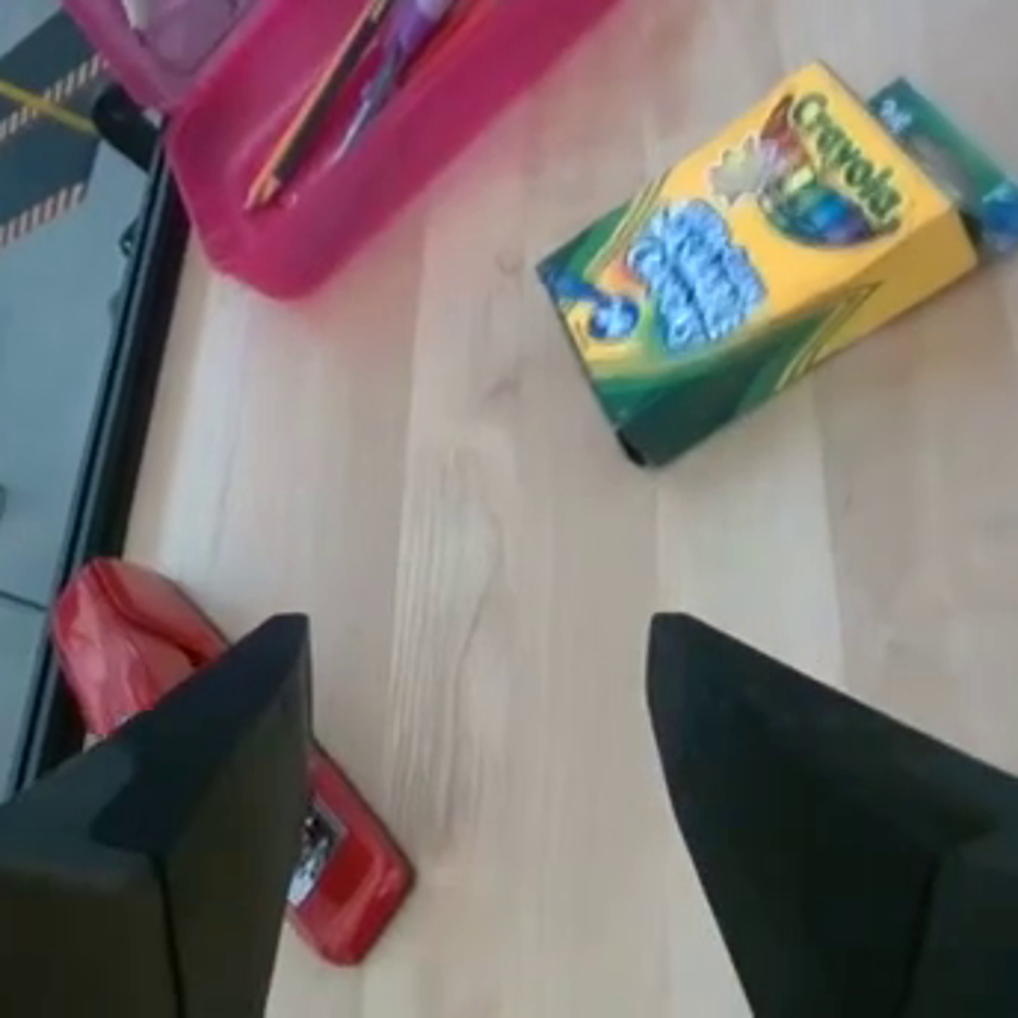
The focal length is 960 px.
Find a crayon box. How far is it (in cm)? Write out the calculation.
Position in the image: (791, 250)
Edges: (582, 357), (953, 131)
Size in the image = sqrt((953 - 582)**2 + (357 - 131)**2) = 434 px
Actual size ~ 11.4 cm
Distance from the camera = focal length * actual size / size in the image = 960 * 11.4 / 434 = 25.2 cm
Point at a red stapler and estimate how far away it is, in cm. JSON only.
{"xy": [359, 880], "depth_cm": 27.3}
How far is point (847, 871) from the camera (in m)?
0.068
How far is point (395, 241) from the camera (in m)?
0.384
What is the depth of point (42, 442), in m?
2.263
